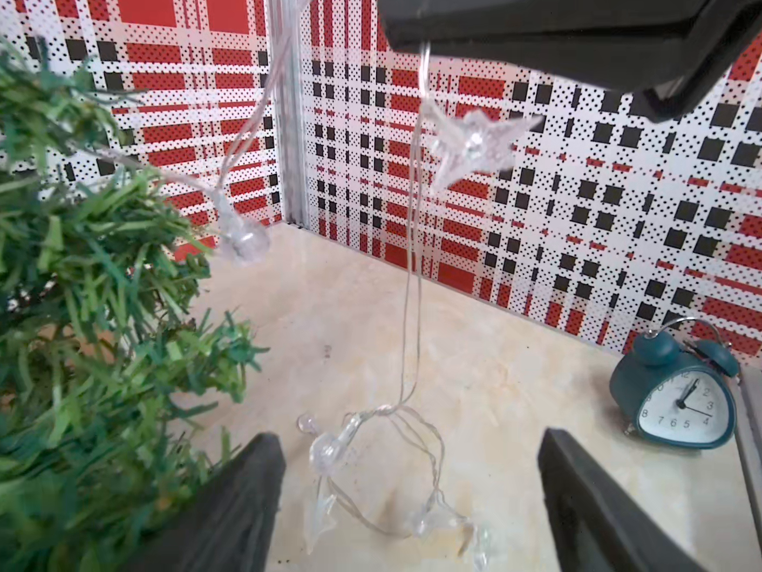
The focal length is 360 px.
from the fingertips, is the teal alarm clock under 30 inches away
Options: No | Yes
Yes
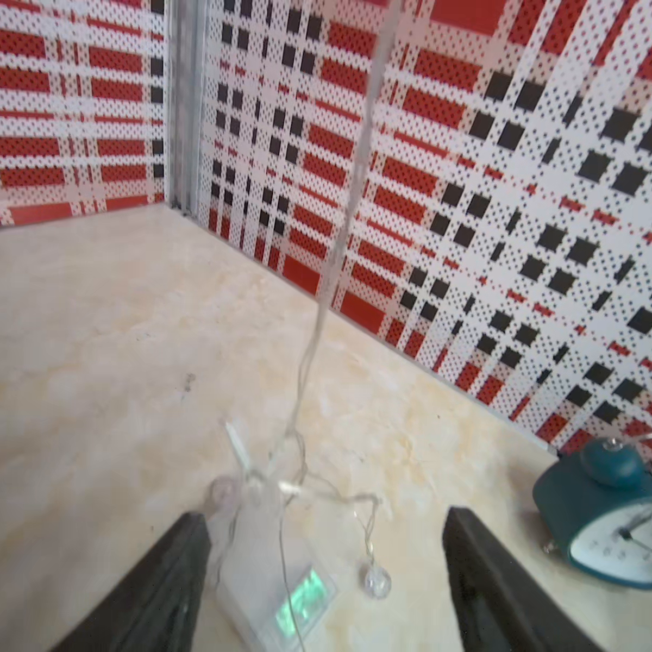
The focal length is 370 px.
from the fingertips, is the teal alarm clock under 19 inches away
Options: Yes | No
Yes
